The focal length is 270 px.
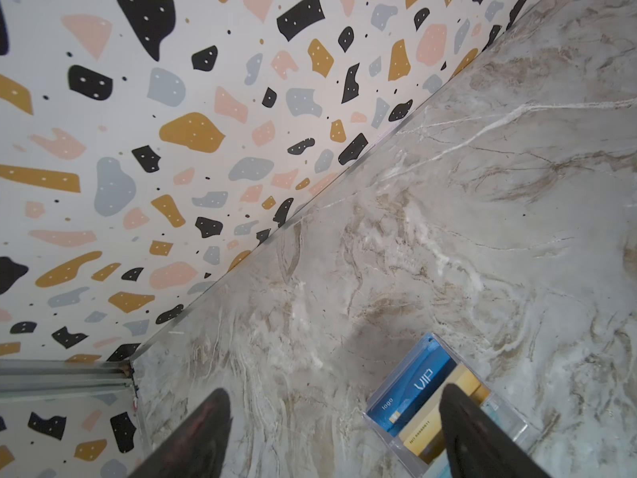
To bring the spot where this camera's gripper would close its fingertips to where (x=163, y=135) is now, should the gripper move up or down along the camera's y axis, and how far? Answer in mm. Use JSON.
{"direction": "up", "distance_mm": 148}

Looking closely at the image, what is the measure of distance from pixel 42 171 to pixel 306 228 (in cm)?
27.7

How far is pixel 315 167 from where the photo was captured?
41.3 cm

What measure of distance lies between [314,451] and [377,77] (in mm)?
450

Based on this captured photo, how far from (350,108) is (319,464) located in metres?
0.42

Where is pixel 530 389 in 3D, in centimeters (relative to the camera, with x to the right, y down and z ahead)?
(21.3, 14.1, 25.2)

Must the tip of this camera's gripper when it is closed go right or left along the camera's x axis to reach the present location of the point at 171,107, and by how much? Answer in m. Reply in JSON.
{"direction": "left", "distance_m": 0.143}

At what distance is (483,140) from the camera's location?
14.45 inches

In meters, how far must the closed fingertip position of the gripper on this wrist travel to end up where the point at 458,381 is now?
0.19

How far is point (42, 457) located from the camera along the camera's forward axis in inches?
13.74

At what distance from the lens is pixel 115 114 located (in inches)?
9.69

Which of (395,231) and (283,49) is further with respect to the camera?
(395,231)

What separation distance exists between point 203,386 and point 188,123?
320mm

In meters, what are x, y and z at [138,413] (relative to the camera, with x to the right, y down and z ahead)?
(-0.266, 0.242, 0.407)

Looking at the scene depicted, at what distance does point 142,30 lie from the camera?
22.4 cm

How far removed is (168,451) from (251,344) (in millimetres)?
327

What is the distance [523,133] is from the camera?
1.151ft

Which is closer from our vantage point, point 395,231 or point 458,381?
point 458,381

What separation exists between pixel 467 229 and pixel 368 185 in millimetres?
152

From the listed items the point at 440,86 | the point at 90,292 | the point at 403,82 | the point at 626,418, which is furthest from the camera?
the point at 440,86

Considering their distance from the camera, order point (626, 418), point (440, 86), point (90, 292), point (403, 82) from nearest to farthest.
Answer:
point (626, 418) → point (90, 292) → point (403, 82) → point (440, 86)

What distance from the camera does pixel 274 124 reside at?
33.5 centimetres

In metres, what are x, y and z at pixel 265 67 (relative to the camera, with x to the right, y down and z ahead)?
(-0.054, -0.166, 0.287)

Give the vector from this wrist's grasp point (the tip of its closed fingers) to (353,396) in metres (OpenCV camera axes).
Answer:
(0.036, 0.119, 0.213)

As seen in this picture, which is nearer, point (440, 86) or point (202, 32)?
point (202, 32)

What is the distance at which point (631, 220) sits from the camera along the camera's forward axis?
0.895 feet

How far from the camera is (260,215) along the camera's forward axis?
41.4 cm
